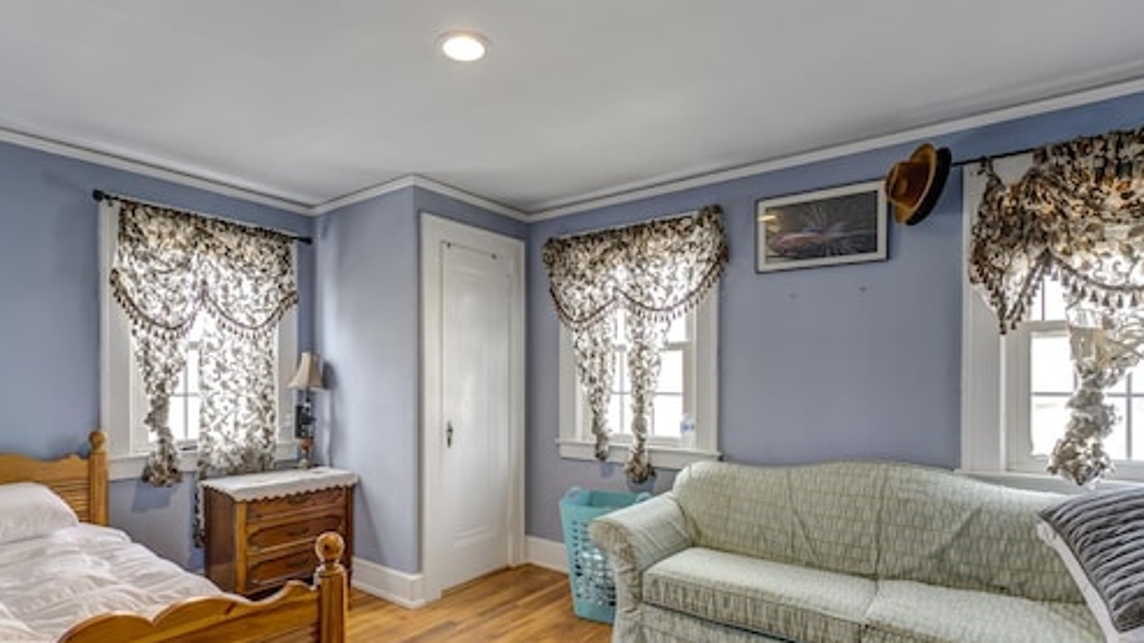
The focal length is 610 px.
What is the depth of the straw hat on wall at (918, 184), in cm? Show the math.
Endpoints: (934, 145), (896, 221)
True size ≈ 37.1 cm
Size in the image = √((934 − 896)² + (221 − 145)²) = 85 px
Distance = focal length × true size ÷ size in the image = 610 × 37.1 ÷ 85 = 266.2 cm
